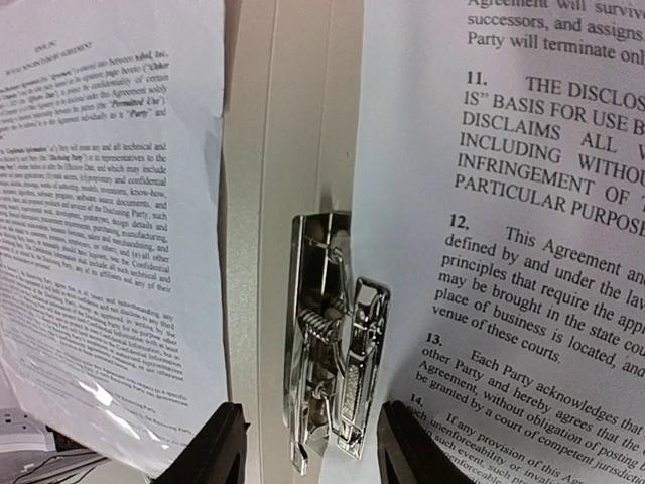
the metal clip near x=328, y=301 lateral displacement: 0.006 m to the right
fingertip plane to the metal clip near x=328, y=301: 0.019 m
